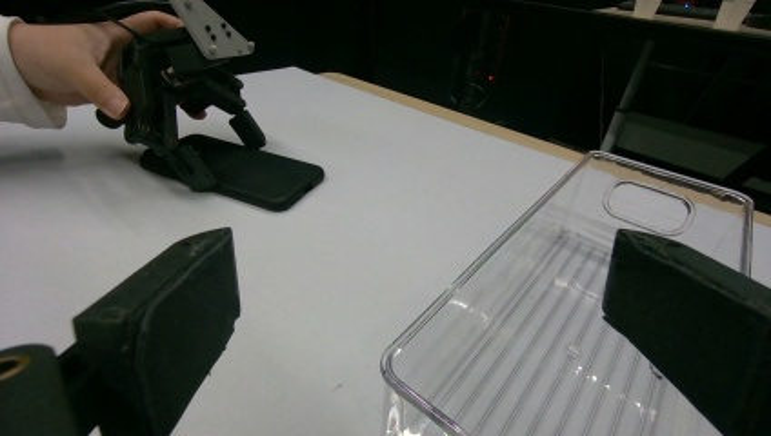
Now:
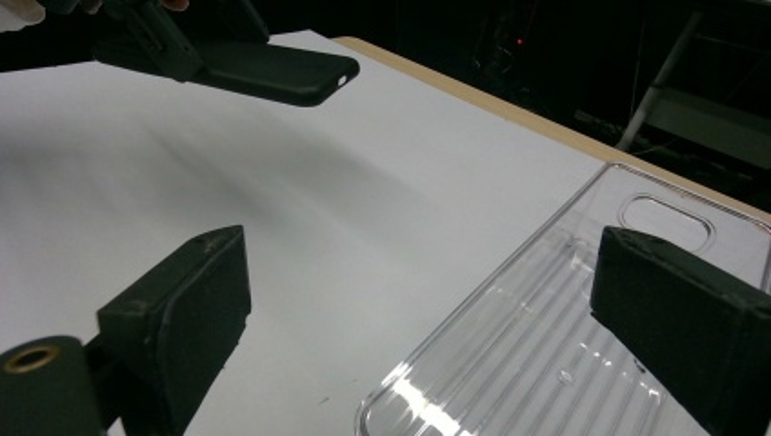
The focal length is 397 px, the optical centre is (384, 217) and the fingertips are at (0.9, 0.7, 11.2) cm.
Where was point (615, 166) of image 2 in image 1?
[595, 155]
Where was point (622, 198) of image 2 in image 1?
[606, 185]
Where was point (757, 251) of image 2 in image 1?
[735, 221]
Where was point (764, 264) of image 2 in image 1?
[743, 231]
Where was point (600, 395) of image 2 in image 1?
[608, 367]
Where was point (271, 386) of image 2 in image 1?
[283, 375]
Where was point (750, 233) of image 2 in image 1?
[726, 205]
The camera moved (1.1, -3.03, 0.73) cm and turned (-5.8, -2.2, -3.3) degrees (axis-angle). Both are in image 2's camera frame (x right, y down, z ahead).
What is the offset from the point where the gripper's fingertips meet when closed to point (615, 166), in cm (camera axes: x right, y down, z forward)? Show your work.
Match in image 1: (595, 155)
Lens distortion: small
Corrected for the turn = (595, 155) rotated by (5.8, 2.2, 3.3) degrees = (624, 125)
Disparity in y = 125 - 166 = -41 px
Pixels from centre = 125 - 217 = -92 px
Depth = (focal length · move down - pixels from centre · move ahead) / disparity = (397 · (-3.03) - (-92) · 0.73) / (-41) = (-1202.91 - (-67.16)) / (-41) = -1135.75 / (-41) = 27.7 cm
Right of the camera ≈ 16.3 cm
Down from the camera ≈ -3.6 cm
Offset = (right, down, depth) - fingertips = (16.3, -3.6, 27.7) - (0.9, 0.7, 11.2) = (15.4, -4.3, 16.5) cm
Between the fingers? no
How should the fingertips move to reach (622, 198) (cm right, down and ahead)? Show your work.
Match in image 1: (606, 185)
Lens distortion: small
Corrected for the turn = (606, 185) rotated by (5.8, 2.2, 3.3) degrees = (632, 157)
Disparity in y = 157 - 198 = -41 px
Pixels from centre = 157 - 217 = -60 px
Depth = (focal length · move down - pixels from centre · move ahead) / disparity = (397 · (-3.03) - (-60) · 0.73) / (-41) = (-1202.91 - (-43.8)) / (-41) = -1159.11 / (-41) = 28.3 cm
Right of the camera ≈ 17.2 cm
Down from the camera ≈ -1.3 cm
Offset = (right, down, depth) - fingertips = (17.2, -1.3, 28.3) - (0.9, 0.7, 11.2) = (16.3, -2.0, 17.1) cm
Between the fingers? no
